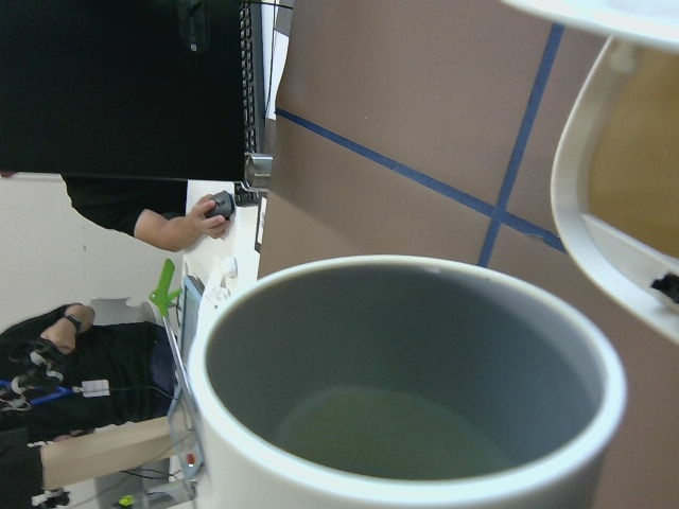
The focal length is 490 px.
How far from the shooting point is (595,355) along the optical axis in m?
0.123

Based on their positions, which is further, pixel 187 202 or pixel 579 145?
pixel 187 202

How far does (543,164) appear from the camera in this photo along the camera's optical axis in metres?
0.353

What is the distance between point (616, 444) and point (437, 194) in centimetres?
23.5

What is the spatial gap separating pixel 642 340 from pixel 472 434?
23.3 centimetres

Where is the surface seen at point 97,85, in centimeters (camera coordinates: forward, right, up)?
(61.2, -30.5, 21.0)

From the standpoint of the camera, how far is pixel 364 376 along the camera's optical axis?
133 millimetres

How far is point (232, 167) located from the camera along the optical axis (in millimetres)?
714

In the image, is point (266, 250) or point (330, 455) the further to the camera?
point (266, 250)

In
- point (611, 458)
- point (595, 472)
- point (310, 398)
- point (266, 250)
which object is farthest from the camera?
point (266, 250)

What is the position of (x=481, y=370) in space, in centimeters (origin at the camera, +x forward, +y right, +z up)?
(12.9, 3.7, -3.1)

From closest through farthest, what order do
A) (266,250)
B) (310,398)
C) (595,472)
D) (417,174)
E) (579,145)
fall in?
(595,472) < (310,398) < (579,145) < (417,174) < (266,250)

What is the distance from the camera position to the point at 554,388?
121mm

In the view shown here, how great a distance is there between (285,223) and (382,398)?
1.866ft

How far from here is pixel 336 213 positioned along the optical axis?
1.902ft

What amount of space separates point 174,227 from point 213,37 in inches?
27.19

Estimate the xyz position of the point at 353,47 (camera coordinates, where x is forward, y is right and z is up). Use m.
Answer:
(0.534, 0.014, 0.224)

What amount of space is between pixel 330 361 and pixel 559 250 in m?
0.269

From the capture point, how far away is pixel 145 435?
1.554m

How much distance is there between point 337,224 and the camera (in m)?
0.579

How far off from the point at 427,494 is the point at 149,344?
190.4cm

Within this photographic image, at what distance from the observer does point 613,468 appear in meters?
0.322

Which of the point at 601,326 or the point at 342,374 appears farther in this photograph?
the point at 601,326
